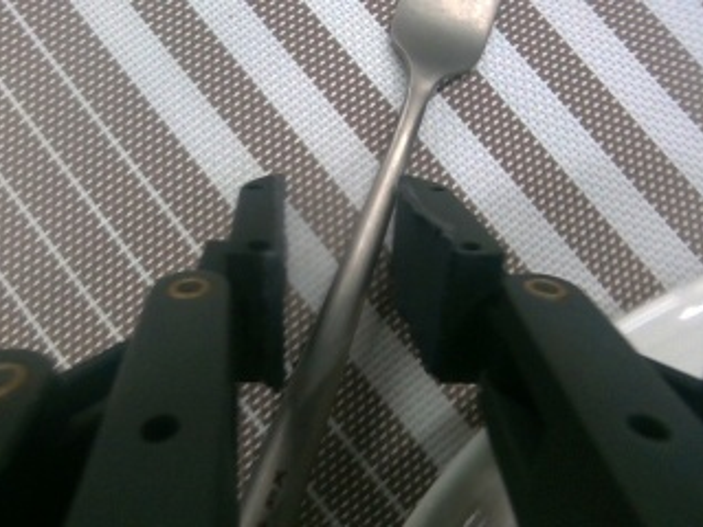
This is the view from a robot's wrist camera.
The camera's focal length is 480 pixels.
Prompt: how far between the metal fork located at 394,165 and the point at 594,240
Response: 5.0 centimeters.

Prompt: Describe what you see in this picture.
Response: A dark two-fingered gripper reaches in from the bottom, with a slim metal utensil lying between its fingers. The utensil rests on a woven surface with brown and pale stripes. Part of a white, rounded dish shows in the lower right.

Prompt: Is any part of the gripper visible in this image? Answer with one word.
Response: Yes

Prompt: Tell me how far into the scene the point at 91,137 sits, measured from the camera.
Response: 10.4 centimeters.

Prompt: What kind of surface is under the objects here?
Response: It is a woven mat or cloth with diagonal brown and whitish stripes.

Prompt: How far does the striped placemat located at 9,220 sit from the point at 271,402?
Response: 7.1 centimeters.

